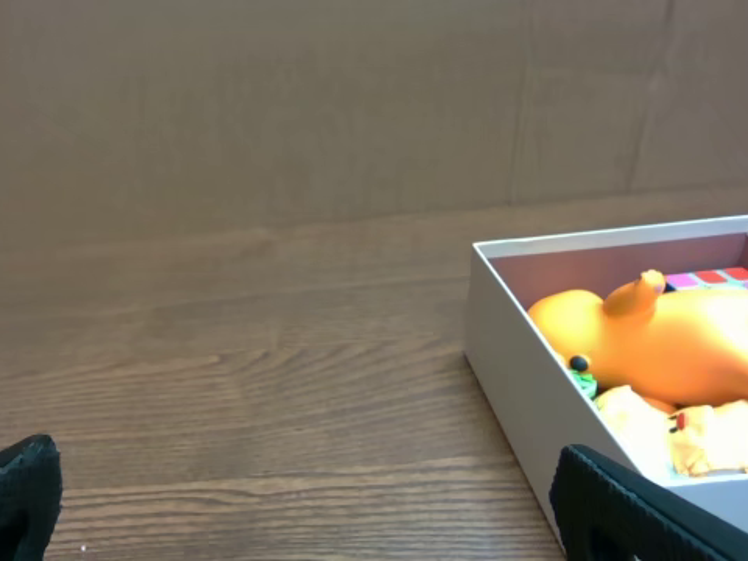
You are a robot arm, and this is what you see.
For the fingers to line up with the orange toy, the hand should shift 7.6 inches to the right.
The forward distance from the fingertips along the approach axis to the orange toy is 6.0 inches.
